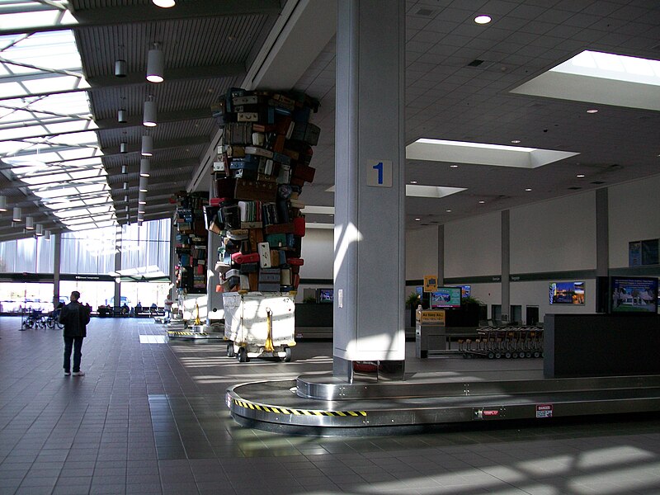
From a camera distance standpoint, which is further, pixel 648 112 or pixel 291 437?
pixel 648 112

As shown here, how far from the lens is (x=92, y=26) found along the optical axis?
431 inches

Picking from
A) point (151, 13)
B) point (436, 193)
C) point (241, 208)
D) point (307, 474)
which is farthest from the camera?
point (436, 193)

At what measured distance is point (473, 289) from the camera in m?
33.6

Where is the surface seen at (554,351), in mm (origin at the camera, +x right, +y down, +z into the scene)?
(3353, 1544, 9727)

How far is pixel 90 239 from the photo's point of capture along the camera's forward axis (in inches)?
1912

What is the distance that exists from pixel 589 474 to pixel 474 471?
1017mm

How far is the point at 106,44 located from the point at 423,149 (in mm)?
10690

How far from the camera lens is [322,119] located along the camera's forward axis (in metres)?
17.4

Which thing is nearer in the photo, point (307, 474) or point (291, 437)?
point (307, 474)

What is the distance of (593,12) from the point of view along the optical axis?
34.0ft

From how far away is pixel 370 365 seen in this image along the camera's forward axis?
8.26 metres

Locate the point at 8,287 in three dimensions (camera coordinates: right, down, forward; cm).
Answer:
(-2302, 287, 4672)

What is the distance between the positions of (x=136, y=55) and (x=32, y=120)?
5.55m

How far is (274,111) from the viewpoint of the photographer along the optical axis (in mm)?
14805

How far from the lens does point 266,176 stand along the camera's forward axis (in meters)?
14.7

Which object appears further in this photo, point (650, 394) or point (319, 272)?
point (319, 272)

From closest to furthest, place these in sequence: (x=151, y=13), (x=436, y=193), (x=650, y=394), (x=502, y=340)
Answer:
(x=650, y=394)
(x=151, y=13)
(x=502, y=340)
(x=436, y=193)

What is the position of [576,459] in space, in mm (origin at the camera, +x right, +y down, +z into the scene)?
(2422, 2081, 6414)

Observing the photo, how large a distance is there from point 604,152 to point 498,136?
3.40 meters

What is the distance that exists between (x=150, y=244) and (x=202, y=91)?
113 feet

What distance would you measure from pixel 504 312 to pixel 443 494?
26.4 meters

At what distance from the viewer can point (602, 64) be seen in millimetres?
14773
